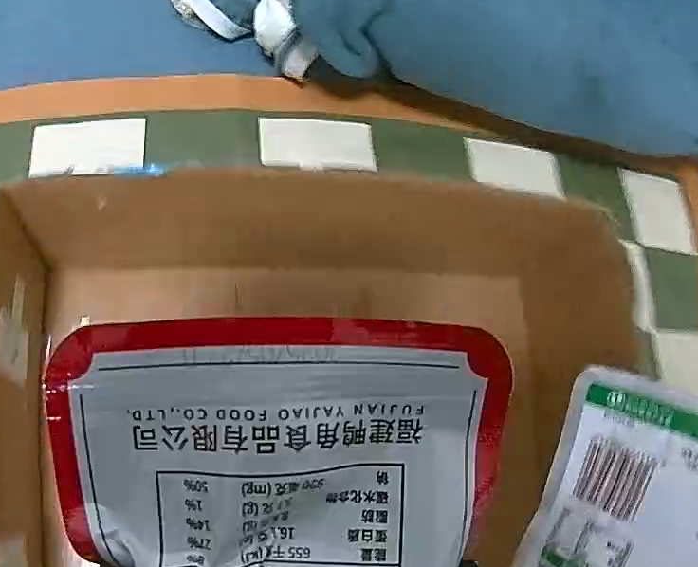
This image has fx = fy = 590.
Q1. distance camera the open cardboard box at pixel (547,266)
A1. about 37.5 cm

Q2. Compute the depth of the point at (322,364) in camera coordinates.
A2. about 9.4 cm

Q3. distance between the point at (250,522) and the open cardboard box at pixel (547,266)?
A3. about 32.6 cm

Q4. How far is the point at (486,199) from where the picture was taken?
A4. about 30.6 cm

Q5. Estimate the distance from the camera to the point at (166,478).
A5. about 8.8 cm

